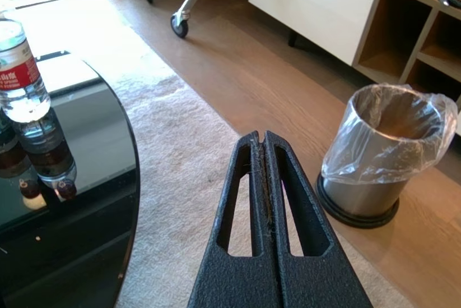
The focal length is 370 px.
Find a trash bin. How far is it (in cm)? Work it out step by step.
Position in the image: (397, 128)
Edge pixels: (354, 225), (413, 90)
Apparent size = sqrt((413 - 354)^2 + (225 - 90)^2) = 147 px
Real size: about 35.8 cm
Distance = focal length * real size / apparent size = 370 * 35.8 / 147 = 90.1 cm
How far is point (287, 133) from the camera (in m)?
1.19
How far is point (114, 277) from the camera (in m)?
0.37
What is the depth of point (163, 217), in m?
0.94
